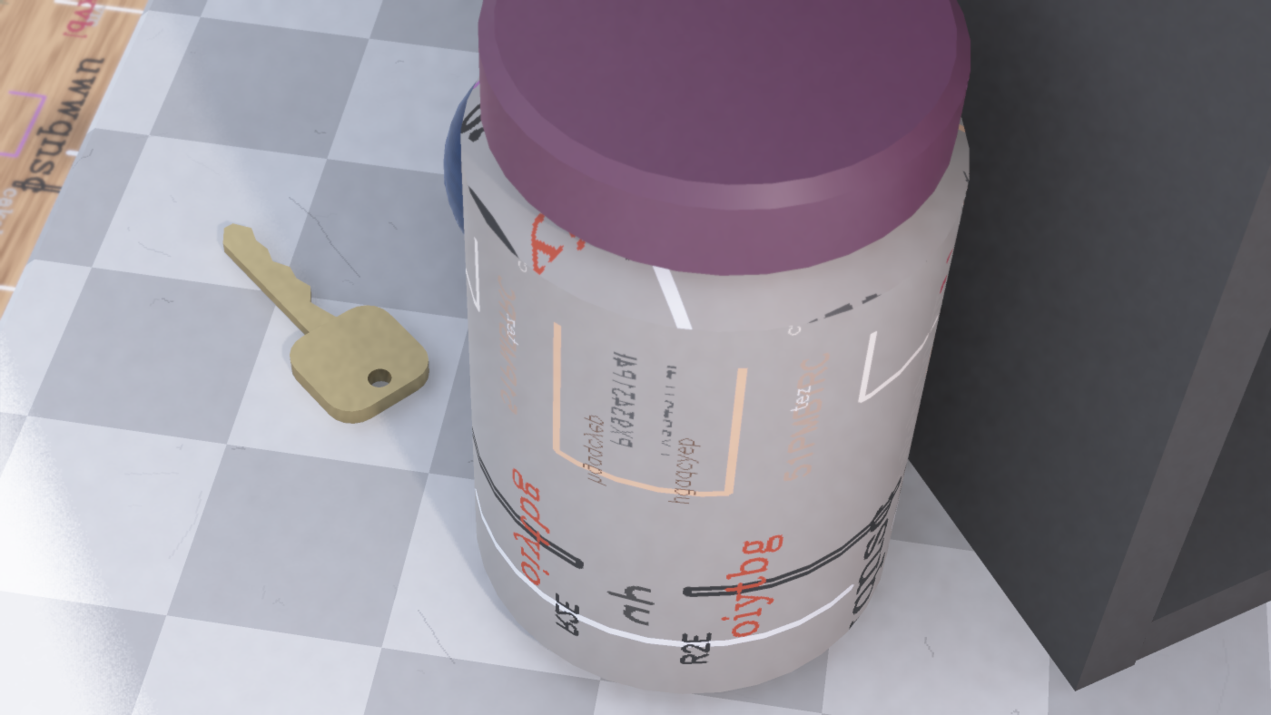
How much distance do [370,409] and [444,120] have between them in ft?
0.24

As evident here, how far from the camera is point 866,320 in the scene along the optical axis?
10.11 inches

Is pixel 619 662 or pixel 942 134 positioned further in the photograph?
pixel 619 662

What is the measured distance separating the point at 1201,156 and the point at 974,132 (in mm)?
51

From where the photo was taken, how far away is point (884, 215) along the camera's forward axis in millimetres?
248

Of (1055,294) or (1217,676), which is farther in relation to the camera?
(1217,676)

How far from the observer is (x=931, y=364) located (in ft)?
1.08

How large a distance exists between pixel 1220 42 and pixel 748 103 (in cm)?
5.4

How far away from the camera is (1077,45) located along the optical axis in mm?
264

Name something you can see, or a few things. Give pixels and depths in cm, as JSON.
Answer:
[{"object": "jar", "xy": [703, 316], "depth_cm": 25.0}]

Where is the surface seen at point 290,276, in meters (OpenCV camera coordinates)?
(-0.060, -0.014, 0.368)

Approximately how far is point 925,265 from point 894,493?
2.18 inches

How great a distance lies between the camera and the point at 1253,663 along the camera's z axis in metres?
0.33

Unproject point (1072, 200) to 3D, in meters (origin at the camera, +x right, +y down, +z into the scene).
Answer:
(0.057, -0.021, 0.277)

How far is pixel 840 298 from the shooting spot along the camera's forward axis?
25.2cm

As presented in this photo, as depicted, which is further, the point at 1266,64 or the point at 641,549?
the point at 641,549

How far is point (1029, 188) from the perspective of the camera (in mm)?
286

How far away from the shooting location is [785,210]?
239 millimetres
